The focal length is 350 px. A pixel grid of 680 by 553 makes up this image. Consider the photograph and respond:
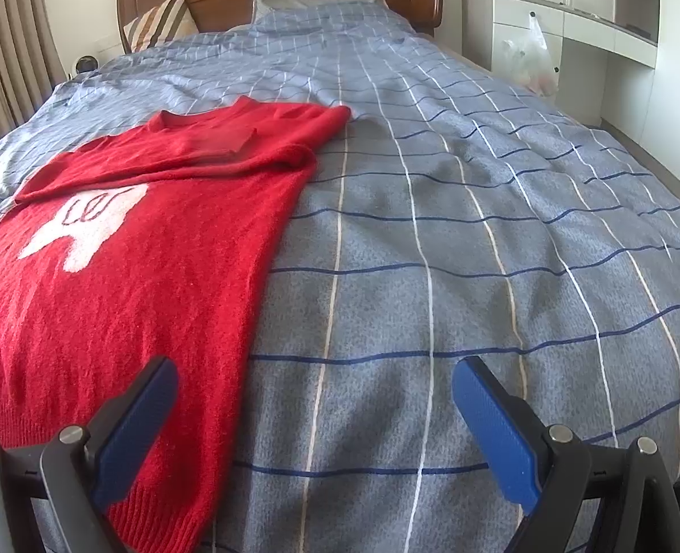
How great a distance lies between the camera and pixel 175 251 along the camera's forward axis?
0.197 meters

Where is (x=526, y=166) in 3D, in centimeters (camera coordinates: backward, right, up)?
(-26.2, 16.2, 9.2)

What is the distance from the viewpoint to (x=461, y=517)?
0.115 m

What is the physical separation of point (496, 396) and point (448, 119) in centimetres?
34.8

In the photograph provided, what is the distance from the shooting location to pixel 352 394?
14.6 cm

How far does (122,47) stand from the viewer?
1534mm

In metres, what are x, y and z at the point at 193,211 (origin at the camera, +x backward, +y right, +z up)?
(-0.226, -0.101, 0.045)

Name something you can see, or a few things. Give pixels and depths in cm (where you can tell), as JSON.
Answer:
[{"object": "grey-blue checked duvet", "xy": [508, 234], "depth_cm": 21.0}, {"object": "sweater", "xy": [126, 280], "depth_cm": 18.1}, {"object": "desk", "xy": [595, 22]}]

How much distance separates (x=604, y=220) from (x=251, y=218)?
0.249m

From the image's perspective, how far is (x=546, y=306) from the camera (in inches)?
6.50

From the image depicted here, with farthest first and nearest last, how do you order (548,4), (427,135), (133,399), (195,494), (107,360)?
(548,4), (427,135), (107,360), (195,494), (133,399)

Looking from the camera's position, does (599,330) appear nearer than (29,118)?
Yes

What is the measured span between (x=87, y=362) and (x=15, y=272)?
0.135 m

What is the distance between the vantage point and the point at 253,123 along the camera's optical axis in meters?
0.361

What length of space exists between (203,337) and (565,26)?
1.970 meters

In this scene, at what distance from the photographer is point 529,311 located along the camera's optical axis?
0.164m

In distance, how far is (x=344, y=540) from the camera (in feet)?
0.404

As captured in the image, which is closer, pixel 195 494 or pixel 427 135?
pixel 195 494
